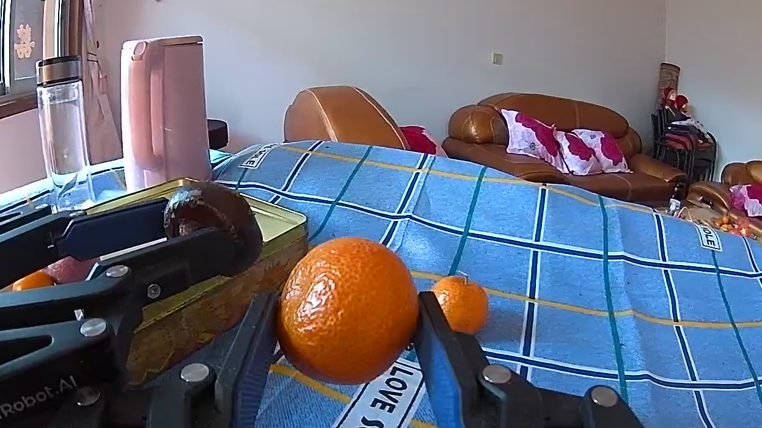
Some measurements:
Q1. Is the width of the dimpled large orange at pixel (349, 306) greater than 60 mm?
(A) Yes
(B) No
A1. (B)

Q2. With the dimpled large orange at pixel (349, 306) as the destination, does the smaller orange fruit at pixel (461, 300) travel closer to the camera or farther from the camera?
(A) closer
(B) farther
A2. (A)

